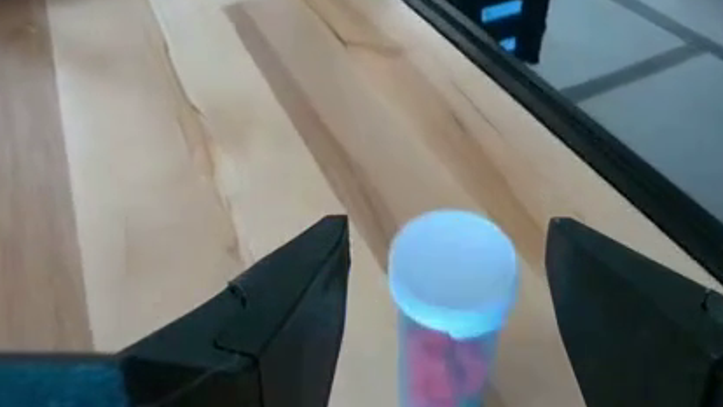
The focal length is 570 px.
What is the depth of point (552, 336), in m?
0.169
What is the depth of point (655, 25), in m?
2.073
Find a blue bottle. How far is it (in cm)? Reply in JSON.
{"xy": [446, 320], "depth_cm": 11.0}
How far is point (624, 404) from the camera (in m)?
0.078
